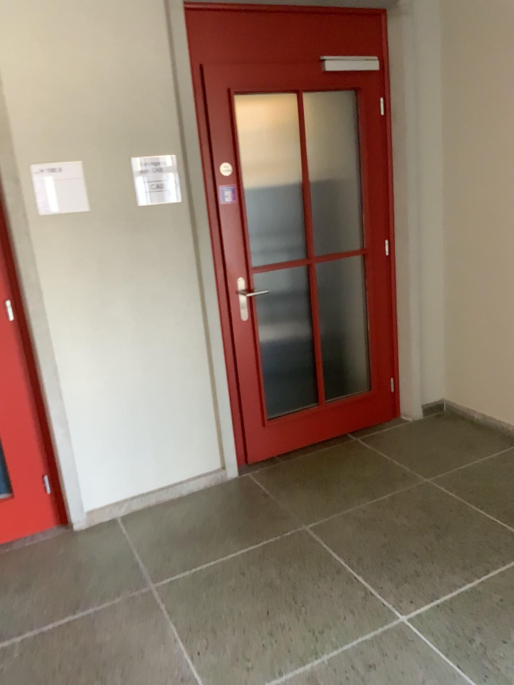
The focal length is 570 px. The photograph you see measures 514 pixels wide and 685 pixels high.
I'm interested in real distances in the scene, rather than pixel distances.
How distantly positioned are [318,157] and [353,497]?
1.91 metres

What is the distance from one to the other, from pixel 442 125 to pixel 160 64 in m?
1.68

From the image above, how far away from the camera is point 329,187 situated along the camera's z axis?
356 cm

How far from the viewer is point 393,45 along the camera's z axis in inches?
122

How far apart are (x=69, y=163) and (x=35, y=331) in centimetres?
77

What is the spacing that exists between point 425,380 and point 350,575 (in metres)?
1.71

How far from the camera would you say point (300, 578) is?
2.30m

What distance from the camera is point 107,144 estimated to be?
2576mm

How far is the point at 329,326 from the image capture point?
386cm

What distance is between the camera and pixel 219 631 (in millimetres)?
2061

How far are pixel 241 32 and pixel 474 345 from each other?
7.14ft

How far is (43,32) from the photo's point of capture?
2.38 meters

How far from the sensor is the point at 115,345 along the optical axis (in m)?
2.77

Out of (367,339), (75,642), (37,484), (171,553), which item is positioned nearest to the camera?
(75,642)

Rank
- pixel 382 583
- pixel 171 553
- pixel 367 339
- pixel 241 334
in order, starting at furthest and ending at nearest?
pixel 367 339 → pixel 241 334 → pixel 171 553 → pixel 382 583

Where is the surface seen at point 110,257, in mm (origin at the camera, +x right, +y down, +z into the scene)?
(-680, -364, 2676)

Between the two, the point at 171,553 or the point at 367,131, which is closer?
the point at 171,553

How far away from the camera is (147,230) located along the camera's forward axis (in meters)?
2.72

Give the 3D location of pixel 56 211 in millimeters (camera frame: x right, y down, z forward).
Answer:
(-877, -543, 2527)

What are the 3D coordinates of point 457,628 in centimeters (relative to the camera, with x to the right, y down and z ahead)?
(69, 101, 197)

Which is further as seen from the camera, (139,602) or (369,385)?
(369,385)

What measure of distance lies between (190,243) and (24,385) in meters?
1.03

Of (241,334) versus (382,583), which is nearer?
(382,583)
